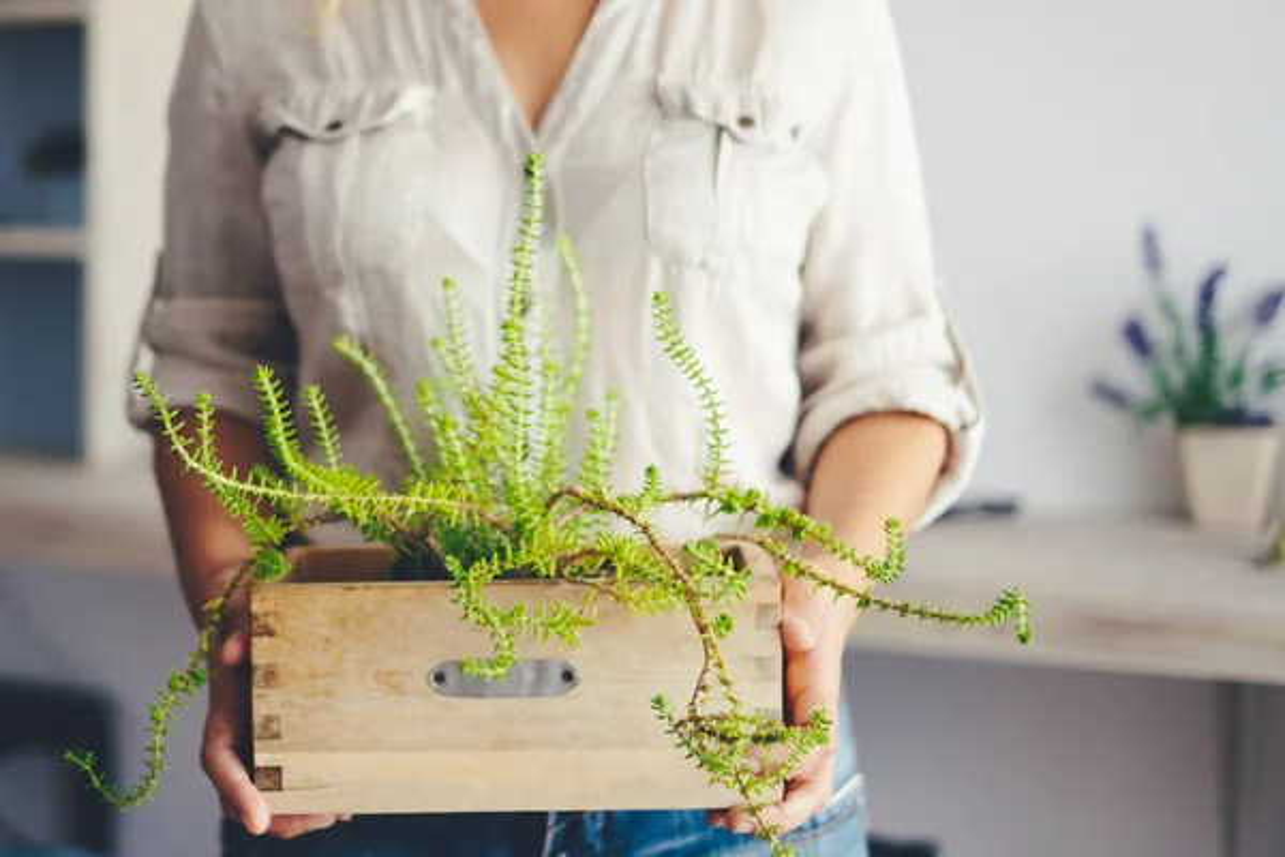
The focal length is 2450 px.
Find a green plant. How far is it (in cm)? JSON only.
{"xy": [530, 517], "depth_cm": 124.5}
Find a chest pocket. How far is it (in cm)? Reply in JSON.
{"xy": [345, 178], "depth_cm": 151.9}
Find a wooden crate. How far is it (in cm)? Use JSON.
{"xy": [470, 744], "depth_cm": 125.8}
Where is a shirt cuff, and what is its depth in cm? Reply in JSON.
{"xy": [904, 399], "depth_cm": 147.8}
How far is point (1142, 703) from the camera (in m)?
2.615
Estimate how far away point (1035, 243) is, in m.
2.597
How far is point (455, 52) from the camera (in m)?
1.527
